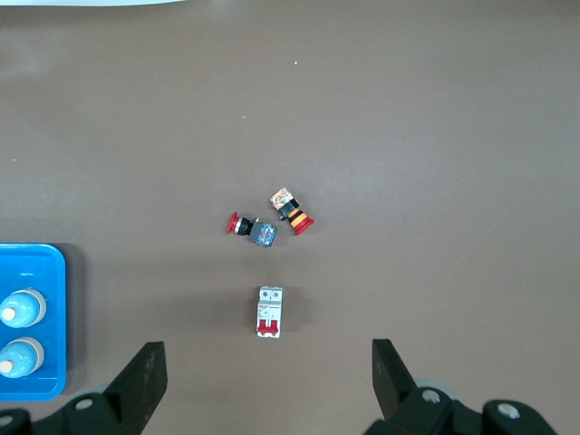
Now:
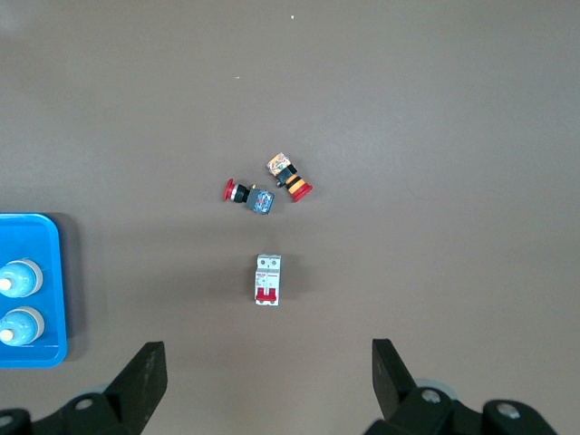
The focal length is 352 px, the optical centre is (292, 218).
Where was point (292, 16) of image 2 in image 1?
[295, 62]
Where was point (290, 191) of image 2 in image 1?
[292, 225]
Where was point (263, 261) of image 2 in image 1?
[265, 293]
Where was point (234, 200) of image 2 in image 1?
[238, 233]
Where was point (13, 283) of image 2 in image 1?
[16, 312]
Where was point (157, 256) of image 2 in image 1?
[160, 286]
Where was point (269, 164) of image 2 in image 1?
[272, 198]
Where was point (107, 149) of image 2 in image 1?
[117, 182]
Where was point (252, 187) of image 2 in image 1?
[255, 220]
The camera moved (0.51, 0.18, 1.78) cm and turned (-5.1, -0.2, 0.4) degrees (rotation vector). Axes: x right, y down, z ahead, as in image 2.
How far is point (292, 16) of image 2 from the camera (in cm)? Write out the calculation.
Same point in image 1: (295, 62)
Lens distortion: small
Without the rotation = (295, 62) rotated by (5.1, 0.2, -0.4) degrees = (295, 23)
Parallax in y = 23 - 16 = 7 px, too small to triangulate
Depth ≈ 54.8 cm
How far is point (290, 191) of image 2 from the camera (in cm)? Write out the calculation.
Same point in image 1: (292, 225)
Lens distortion: small
Without the rotation = (292, 225) rotated by (5.1, 0.2, -0.4) degrees = (293, 194)
Parallax in x = 293 - 290 = 3 px, too small to triangulate
Depth ≈ 55.4 cm
